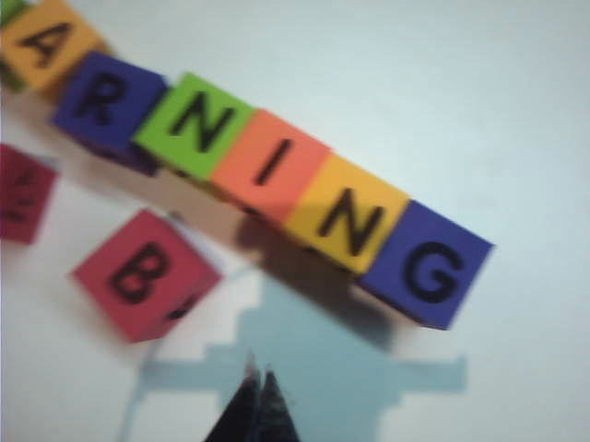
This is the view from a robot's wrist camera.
Q1. If the photo were rotated a quarter turn clockwise, would the green block at (197, 120) end up nearer the bottom or top?
A. bottom
B. top
A1. B

Q2. In normalised coordinates running from -1 at the left edge to +1 at the right edge, is the green block at (197, 120)'s horizontal coordinate negative or positive?
A. negative
B. positive
A2. A

Q3. In an upside-down mirrored copy of this picture, flipped only top to bottom, which half holds the purple block at (422, 271): right or left?
A. left
B. right
A3. B

Q4. If an object sitting exactly at the photo's centre swapped places with the blue block at (109, 97), which way would that object move, right or left?
A. left
B. right
A4. A

Q5. Which one, the purple block at (422, 271) or the orange block at (273, 160), is not the rightmost of the two?
A. the orange block
B. the purple block
A5. A

Q6. With y growing downward, would a filter keeping objects whose y is smaller than the y of the purple block at (422, 271) keep the green block at (197, 120)?
A. no
B. yes
A6. B

